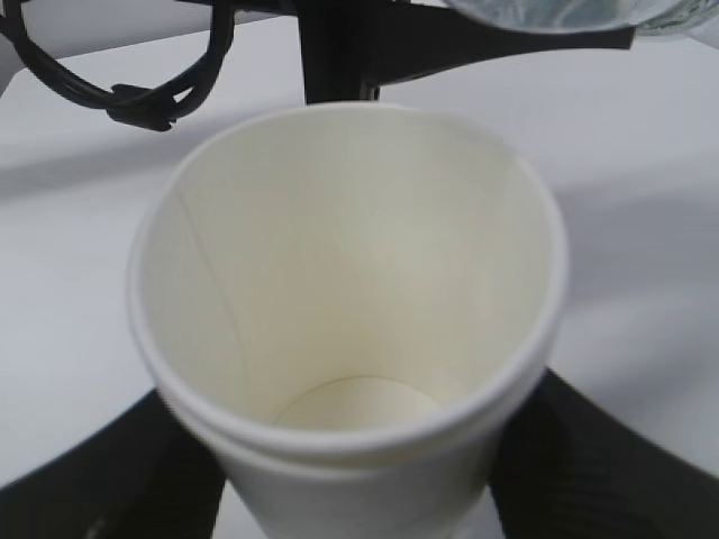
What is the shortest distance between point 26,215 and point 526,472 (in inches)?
15.32

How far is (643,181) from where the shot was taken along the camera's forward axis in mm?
324

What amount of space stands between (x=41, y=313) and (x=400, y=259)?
242 millimetres

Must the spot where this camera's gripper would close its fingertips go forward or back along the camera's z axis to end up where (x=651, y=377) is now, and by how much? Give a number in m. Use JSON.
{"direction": "forward", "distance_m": 0.098}

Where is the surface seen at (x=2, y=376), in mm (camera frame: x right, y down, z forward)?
(-168, 60, 260)

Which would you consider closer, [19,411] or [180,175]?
[180,175]

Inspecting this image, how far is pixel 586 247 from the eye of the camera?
0.934 feet

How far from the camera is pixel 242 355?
5.06 inches

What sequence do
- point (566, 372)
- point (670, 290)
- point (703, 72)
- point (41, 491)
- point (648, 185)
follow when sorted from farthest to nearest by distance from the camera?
point (703, 72)
point (648, 185)
point (670, 290)
point (566, 372)
point (41, 491)

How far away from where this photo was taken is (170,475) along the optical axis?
0.078 m

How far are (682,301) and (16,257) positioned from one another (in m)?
0.365

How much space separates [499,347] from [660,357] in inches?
6.19

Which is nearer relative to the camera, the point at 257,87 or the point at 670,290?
the point at 670,290

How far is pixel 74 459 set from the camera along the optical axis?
0.073 metres

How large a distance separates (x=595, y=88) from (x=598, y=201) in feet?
0.499

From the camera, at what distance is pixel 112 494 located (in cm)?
6.4

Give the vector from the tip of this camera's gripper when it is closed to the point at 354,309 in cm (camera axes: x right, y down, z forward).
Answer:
(-0.1, -0.9, 2.5)

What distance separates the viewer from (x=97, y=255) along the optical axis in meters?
0.331

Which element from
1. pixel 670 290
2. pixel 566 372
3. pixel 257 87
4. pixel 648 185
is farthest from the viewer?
pixel 257 87

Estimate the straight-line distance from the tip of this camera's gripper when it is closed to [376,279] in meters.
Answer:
0.026

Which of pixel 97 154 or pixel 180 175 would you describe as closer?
pixel 180 175

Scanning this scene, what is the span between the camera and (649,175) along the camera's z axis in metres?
0.327

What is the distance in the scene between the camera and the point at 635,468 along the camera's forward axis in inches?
2.75

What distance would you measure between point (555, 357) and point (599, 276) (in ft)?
0.189

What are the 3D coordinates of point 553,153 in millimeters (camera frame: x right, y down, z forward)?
(125, -63, 362)

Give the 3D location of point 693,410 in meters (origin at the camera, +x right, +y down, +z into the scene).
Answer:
(0.123, 0.060, 0.205)

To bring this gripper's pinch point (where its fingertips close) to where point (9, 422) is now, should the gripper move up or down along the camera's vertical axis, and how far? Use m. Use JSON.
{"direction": "down", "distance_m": 0.049}
